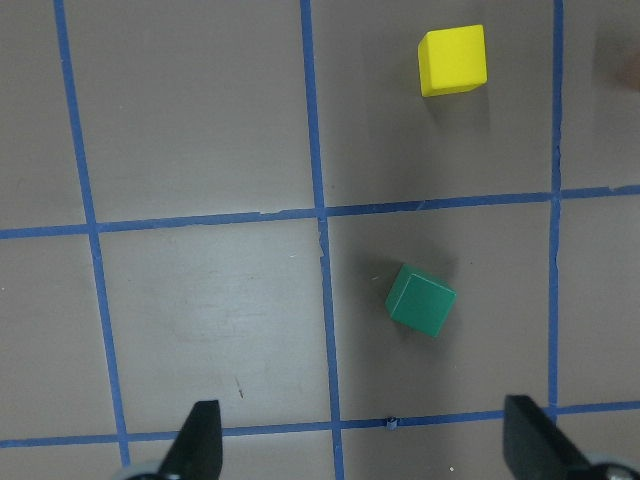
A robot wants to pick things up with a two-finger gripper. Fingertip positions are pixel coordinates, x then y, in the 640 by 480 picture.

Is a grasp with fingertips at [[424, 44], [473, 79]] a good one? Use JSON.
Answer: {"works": false, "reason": "too_narrow"}

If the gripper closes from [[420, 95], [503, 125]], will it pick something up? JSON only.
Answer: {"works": false, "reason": "slips"}

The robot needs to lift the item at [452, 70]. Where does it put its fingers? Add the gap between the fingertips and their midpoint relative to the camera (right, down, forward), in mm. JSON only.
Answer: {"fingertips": [[447, 24], [449, 105]], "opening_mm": 72, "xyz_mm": [118, -166, 434]}

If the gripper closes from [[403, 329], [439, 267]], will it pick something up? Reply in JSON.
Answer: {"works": true}

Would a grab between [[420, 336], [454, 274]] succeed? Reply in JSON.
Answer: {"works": true}

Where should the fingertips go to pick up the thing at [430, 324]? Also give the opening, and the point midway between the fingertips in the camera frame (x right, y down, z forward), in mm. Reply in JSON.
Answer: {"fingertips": [[399, 326], [437, 268]], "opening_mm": 71, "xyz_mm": [97, 56, 471]}

